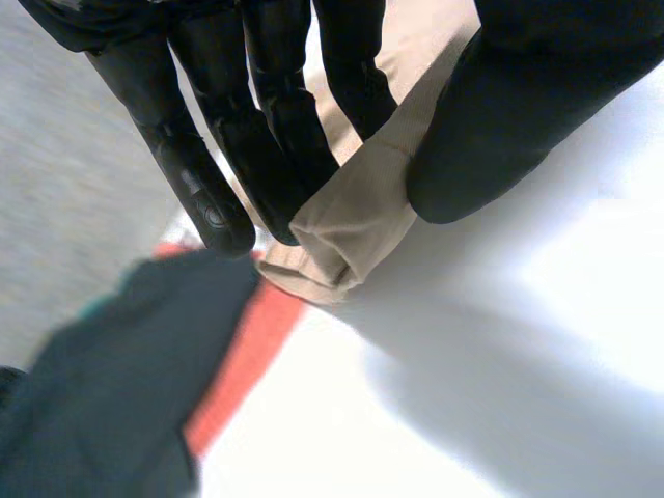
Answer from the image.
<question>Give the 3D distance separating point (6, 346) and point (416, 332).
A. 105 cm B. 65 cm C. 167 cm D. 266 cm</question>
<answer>B</answer>
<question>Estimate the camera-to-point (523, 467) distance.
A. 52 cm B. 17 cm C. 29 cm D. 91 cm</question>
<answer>B</answer>
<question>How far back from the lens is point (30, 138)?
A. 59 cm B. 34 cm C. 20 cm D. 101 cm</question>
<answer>A</answer>
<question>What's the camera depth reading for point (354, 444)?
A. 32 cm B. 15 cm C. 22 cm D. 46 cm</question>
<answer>C</answer>
